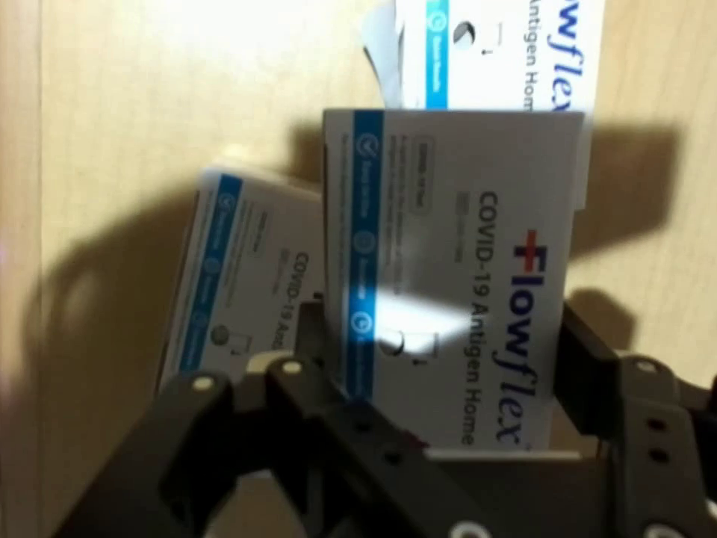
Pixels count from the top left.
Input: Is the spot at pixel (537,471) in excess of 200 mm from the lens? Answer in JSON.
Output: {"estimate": false}
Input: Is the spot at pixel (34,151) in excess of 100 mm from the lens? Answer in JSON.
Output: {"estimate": true}
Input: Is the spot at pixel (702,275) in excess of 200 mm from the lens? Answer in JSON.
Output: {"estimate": true}
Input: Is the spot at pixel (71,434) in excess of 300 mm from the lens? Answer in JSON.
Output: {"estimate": false}
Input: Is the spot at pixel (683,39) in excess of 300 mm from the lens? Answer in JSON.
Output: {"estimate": false}
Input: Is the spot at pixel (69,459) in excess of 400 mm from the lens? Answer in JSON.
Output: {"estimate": false}
